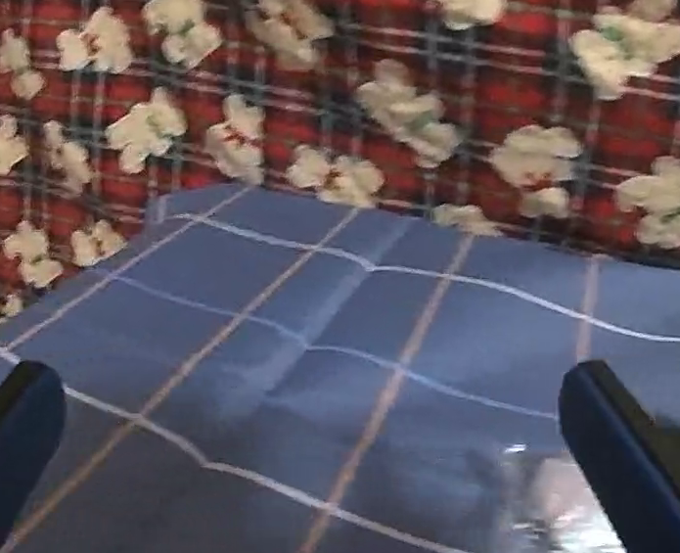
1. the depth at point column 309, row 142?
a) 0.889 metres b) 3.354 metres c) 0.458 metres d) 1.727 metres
c) 0.458 metres
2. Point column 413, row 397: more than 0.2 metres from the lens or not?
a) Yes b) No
a) Yes
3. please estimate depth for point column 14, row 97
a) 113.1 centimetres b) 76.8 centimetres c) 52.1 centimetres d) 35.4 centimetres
c) 52.1 centimetres
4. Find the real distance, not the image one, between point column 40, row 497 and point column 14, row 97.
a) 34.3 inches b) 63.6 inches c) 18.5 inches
c) 18.5 inches
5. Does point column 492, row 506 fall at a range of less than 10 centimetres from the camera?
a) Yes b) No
b) No
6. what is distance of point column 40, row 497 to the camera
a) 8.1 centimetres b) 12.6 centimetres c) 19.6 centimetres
c) 19.6 centimetres
